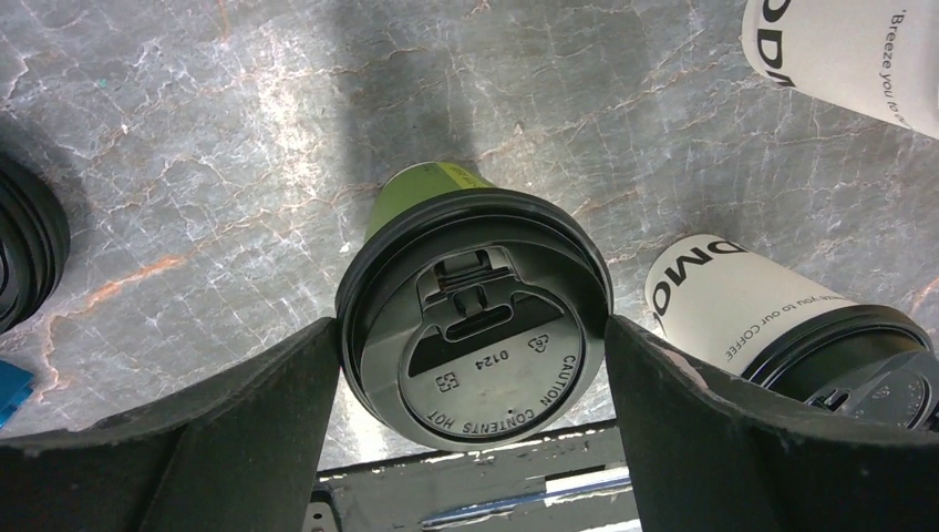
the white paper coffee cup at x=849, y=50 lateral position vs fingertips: 14 centimeters to the right
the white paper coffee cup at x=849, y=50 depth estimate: 17 centimeters
